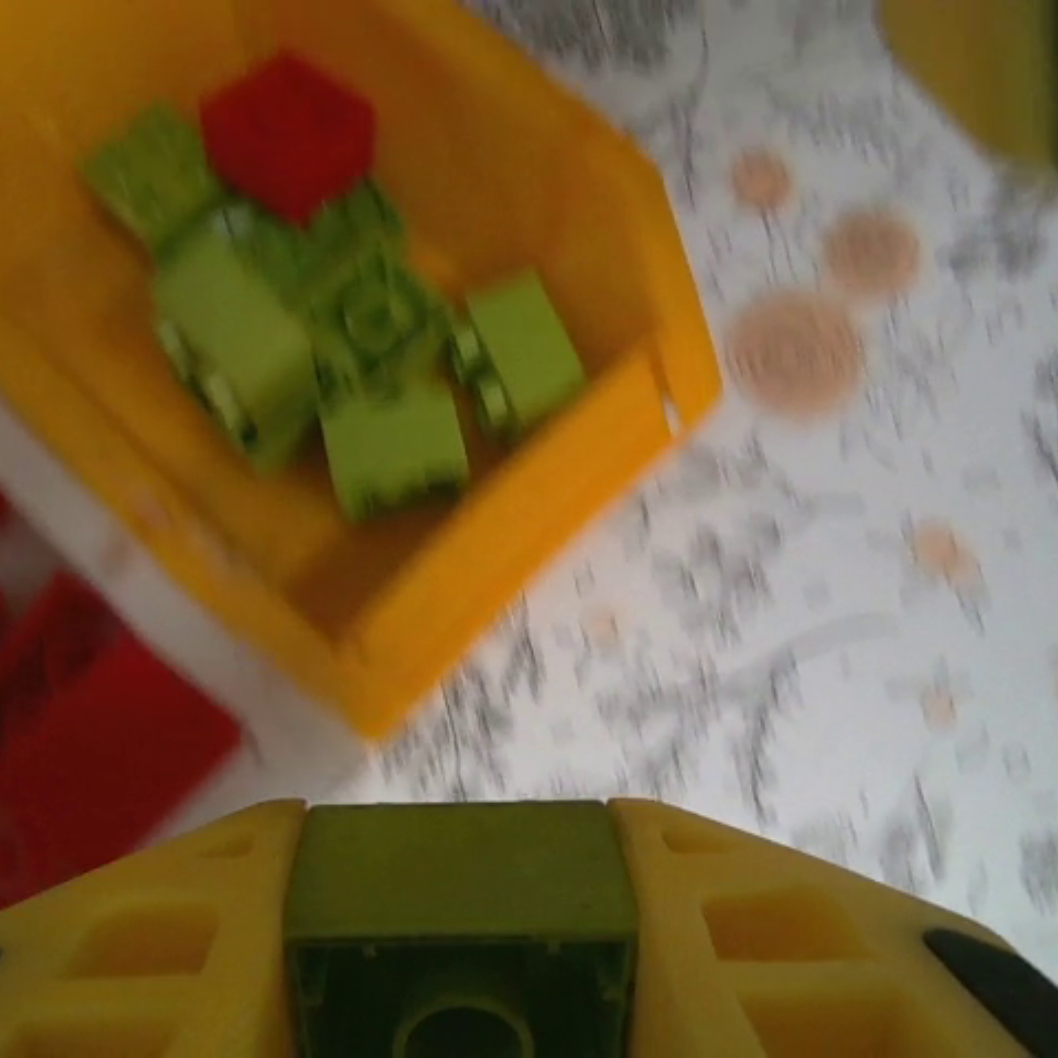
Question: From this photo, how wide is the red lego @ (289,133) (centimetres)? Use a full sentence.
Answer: From the image, the width of the red lego @ (289,133) is estimated at 4.0 centimetres.

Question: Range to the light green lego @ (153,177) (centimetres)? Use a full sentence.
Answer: In camera coordinates, the light green lego @ (153,177) has a depth of 22.8 centimetres.

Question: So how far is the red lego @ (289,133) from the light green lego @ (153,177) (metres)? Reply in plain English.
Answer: Straight-line distance, the red lego @ (289,133) to the light green lego @ (153,177): 0.042 metres.

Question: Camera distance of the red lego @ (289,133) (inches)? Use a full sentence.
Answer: The z-distance from the camera to the red lego @ (289,133) is 8.4 inches.

